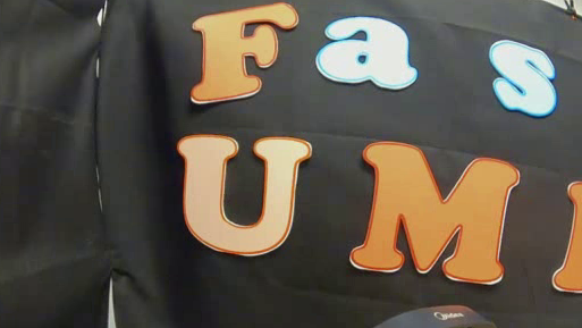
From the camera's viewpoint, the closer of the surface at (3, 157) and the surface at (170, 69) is the surface at (3, 157).
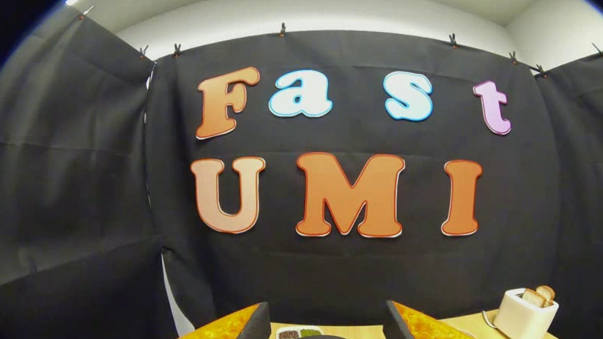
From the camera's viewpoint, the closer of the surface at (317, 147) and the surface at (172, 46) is the surface at (317, 147).
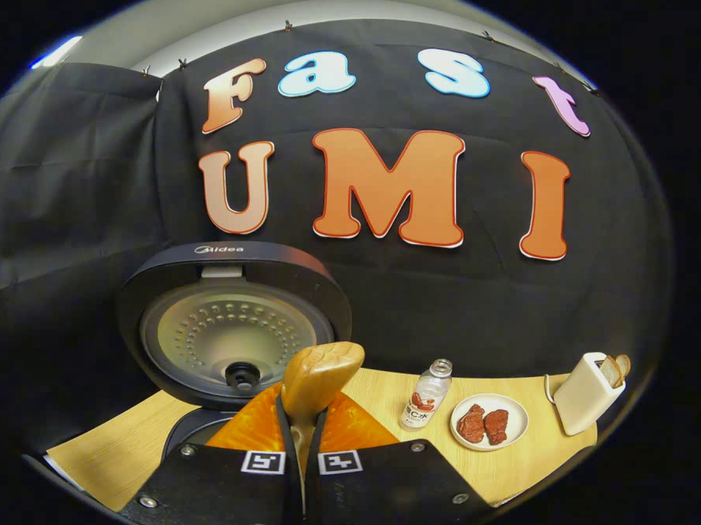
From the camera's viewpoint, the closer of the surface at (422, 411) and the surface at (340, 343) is the surface at (340, 343).
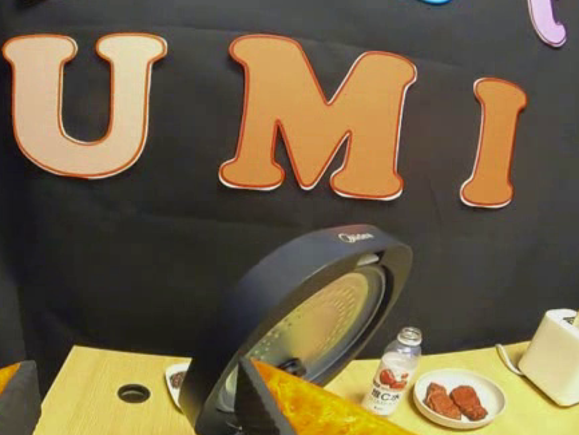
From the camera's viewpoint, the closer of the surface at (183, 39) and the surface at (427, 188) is the surface at (183, 39).
